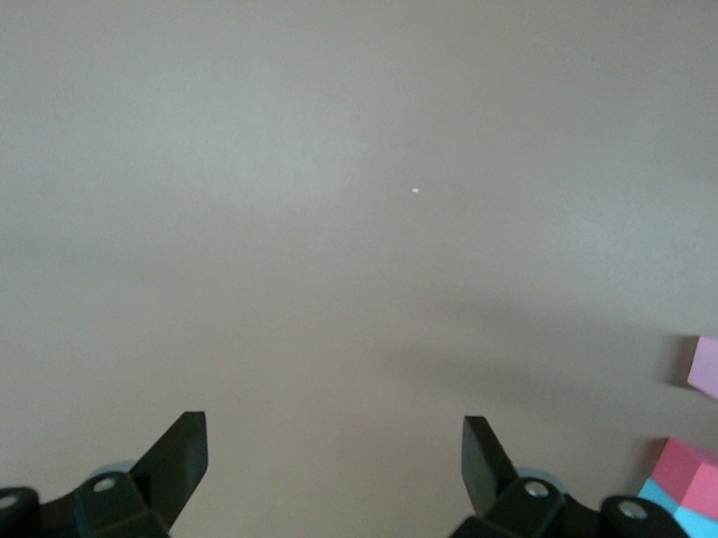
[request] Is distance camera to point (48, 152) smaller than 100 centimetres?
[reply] yes
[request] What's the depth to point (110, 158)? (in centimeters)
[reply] Close to 55.5 centimetres.
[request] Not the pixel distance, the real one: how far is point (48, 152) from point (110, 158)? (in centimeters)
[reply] Roughly 8.3 centimetres in a straight line.
